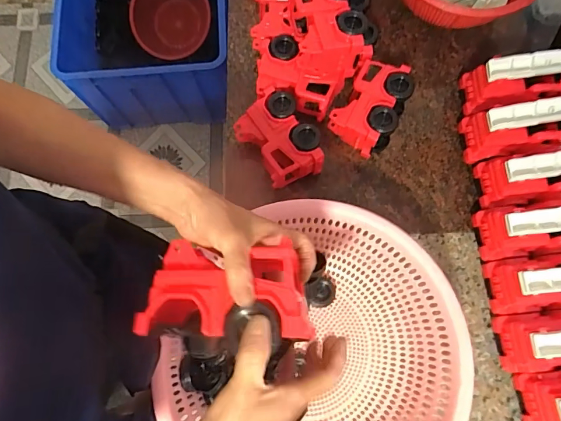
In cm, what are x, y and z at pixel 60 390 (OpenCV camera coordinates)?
(-14.3, 11.7, 26.5)

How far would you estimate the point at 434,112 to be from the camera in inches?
29.93

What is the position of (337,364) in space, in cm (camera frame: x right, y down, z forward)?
(5.0, 13.5, 35.9)

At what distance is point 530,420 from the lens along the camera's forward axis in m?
0.585

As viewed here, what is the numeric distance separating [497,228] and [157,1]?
1.371 m

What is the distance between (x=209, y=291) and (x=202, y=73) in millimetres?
926

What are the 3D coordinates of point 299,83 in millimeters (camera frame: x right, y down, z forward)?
(32, -214, 686)

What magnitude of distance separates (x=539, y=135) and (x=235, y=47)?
55.5 centimetres

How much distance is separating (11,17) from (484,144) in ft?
5.853

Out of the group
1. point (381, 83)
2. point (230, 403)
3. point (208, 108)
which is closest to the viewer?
point (230, 403)

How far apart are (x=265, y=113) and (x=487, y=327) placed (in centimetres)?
49.6

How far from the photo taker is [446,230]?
699 mm

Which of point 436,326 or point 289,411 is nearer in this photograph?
point 289,411

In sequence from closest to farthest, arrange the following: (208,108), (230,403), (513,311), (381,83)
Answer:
1. (230,403)
2. (513,311)
3. (381,83)
4. (208,108)

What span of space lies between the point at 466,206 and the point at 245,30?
534 mm

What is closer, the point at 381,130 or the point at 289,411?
the point at 289,411

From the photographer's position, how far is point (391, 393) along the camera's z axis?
609mm

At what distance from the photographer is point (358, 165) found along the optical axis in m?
0.739

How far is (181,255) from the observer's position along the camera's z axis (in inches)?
15.52

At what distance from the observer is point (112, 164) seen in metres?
0.363

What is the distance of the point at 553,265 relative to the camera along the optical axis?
582 millimetres

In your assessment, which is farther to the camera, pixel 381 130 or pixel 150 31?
pixel 150 31

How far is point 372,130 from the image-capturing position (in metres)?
0.658
